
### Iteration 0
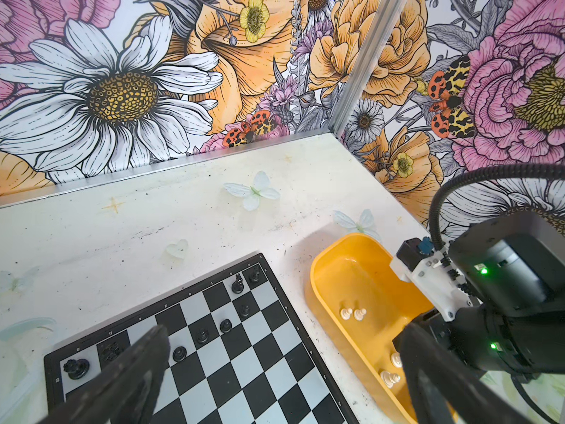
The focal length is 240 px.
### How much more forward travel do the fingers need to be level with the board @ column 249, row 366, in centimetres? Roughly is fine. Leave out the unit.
13


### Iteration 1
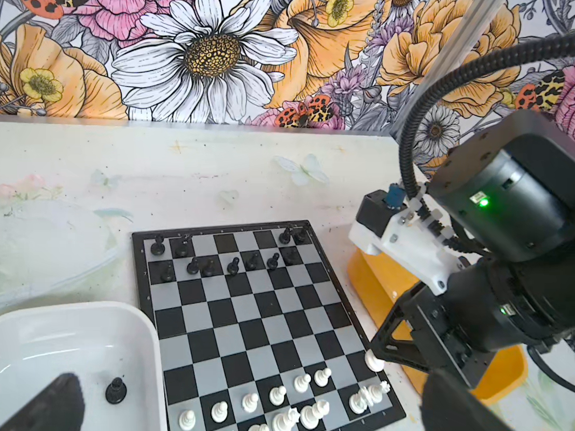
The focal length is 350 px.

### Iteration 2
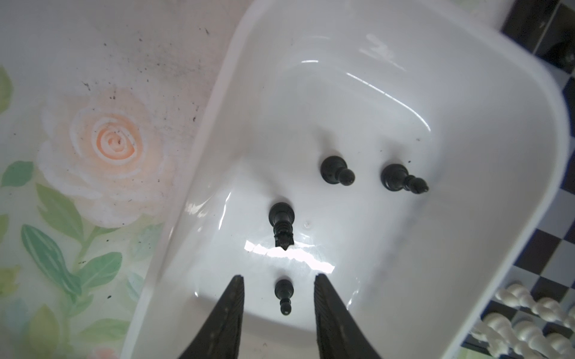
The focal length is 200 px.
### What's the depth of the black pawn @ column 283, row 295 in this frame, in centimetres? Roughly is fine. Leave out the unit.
16

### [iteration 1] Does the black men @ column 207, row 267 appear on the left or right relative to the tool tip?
left

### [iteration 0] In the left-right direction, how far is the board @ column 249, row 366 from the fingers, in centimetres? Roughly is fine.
5 left

